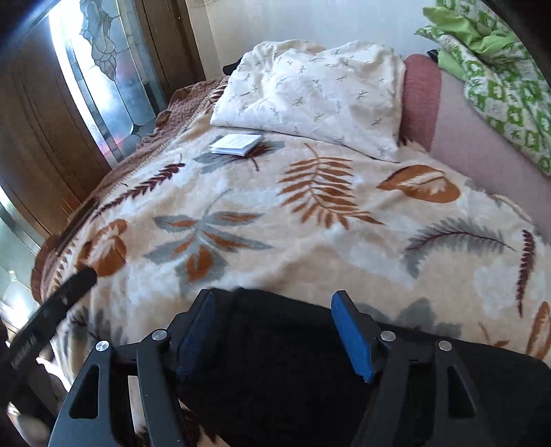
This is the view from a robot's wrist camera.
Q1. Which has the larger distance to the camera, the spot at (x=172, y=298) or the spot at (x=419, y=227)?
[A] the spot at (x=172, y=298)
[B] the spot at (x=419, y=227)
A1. [B] the spot at (x=419, y=227)

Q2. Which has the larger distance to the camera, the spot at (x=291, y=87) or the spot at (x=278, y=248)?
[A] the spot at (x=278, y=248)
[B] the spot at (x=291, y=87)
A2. [B] the spot at (x=291, y=87)

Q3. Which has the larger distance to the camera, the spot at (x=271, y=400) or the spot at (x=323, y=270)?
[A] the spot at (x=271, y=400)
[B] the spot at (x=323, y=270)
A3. [B] the spot at (x=323, y=270)

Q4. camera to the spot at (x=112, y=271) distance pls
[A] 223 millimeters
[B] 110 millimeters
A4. [A] 223 millimeters

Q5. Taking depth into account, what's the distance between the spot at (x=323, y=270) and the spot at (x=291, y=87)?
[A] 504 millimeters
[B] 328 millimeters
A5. [B] 328 millimeters

